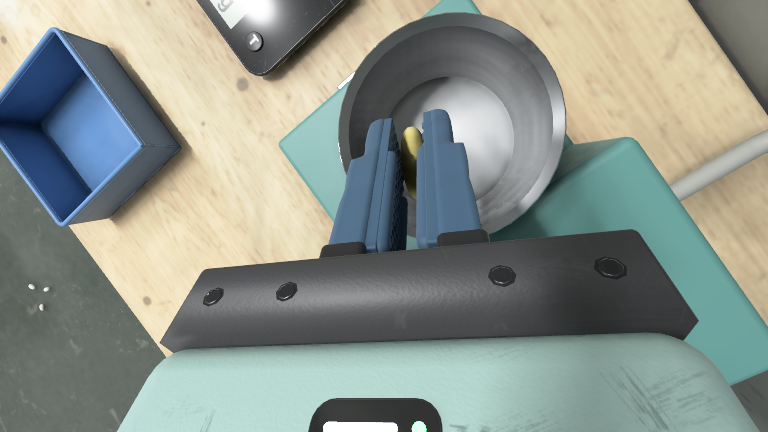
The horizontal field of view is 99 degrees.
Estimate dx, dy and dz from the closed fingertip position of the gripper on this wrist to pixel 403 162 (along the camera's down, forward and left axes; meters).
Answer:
(0.010, -0.005, 0.005)

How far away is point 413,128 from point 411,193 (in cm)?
2.9

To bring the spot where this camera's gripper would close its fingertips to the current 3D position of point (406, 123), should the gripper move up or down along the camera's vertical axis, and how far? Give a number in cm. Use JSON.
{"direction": "up", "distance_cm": 4.2}

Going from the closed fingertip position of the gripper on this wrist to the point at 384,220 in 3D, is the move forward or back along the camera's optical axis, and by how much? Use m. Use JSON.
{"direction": "back", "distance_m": 0.055}

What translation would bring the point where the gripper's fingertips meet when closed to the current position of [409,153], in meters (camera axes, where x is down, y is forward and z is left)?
(0.006, -0.008, 0.002)

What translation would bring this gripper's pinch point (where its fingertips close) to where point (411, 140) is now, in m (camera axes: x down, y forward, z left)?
(0.001, -0.008, 0.001)

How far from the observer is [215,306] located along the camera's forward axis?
71 millimetres

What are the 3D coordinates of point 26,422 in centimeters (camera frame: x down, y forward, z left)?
(115.0, 183.1, 199.1)

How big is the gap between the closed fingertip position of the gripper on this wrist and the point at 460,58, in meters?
0.098

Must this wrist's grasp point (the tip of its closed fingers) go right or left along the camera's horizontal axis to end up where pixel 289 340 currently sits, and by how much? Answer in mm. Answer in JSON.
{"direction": "left", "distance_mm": 31}

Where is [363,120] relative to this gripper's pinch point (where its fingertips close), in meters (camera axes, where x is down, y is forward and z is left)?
(-0.026, 0.056, 0.026)

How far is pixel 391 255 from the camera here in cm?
7.0

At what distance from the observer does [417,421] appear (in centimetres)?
4.5

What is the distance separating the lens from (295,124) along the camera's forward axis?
1.110ft

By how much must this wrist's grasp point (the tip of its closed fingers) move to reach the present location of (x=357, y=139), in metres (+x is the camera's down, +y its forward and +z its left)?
(-0.013, 0.049, 0.029)

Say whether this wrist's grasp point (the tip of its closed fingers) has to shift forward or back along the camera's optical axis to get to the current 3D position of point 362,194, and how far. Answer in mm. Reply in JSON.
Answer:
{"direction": "back", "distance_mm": 45}

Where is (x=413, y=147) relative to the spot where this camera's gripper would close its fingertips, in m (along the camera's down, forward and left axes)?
(0.004, -0.008, 0.000)

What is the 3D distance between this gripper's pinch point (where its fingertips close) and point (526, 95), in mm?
90
